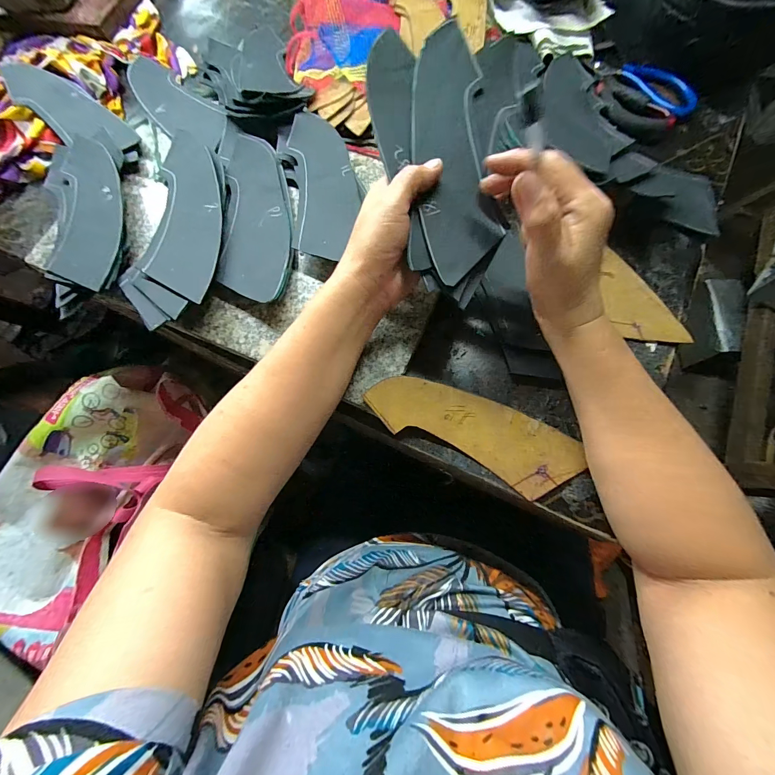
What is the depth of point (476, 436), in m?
0.289
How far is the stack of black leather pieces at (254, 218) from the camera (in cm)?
33.6
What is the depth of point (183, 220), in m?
0.319
